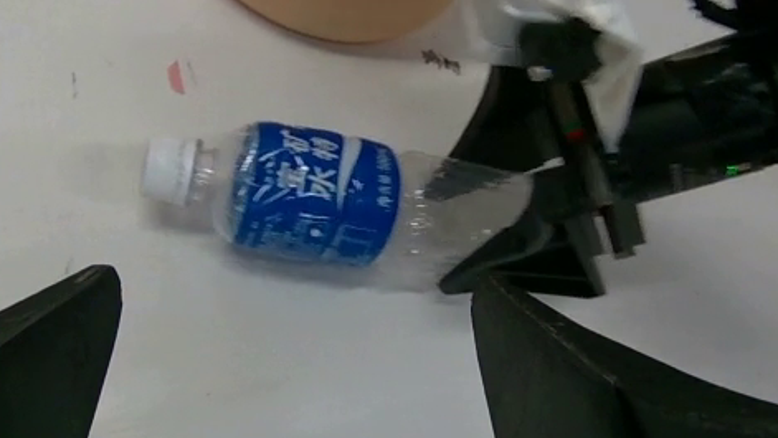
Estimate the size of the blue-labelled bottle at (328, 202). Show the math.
Actual size ≈ 16.0 cm
Opposite edges: (145, 160), (488, 239)
Apparent size = sqrt((488 - 145)^2 + (239 - 160)^2) = 352 px
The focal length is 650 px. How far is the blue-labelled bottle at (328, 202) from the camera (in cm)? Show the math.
Depth = focal length * actual size / apparent size = 650 * 16.0 / 352 = 29.5 cm
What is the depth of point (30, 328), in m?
0.106
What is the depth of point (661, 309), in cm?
40.9
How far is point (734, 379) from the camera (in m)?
0.406
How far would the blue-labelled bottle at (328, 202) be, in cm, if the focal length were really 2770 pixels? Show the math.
Depth = focal length * actual size / apparent size = 2770 * 16.0 / 352 = 125.9 cm
